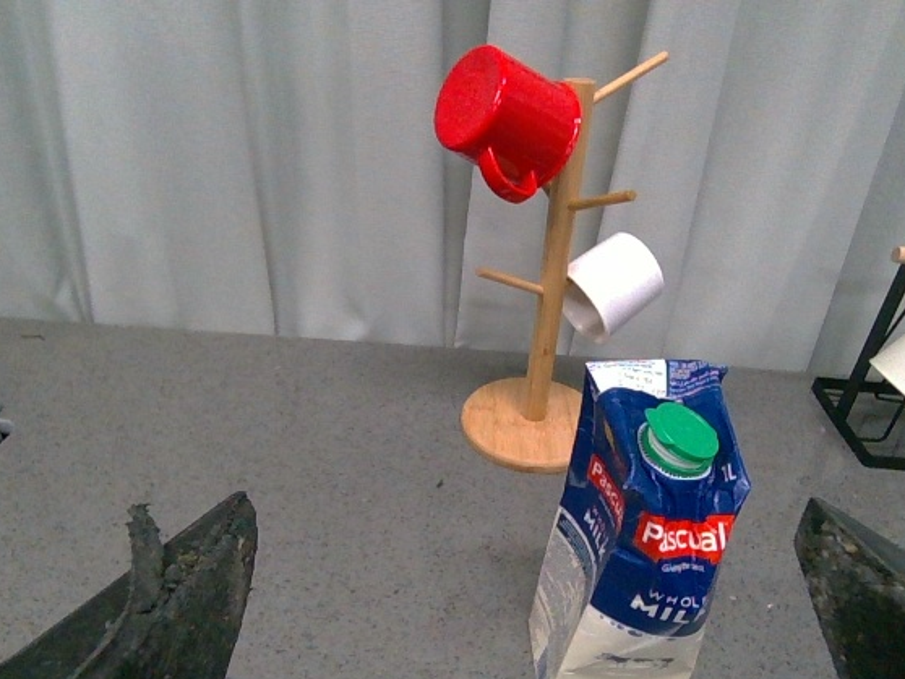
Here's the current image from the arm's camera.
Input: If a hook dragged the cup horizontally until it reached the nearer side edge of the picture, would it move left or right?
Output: Right
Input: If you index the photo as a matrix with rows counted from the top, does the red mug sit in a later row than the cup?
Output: No
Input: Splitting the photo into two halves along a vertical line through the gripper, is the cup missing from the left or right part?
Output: Left
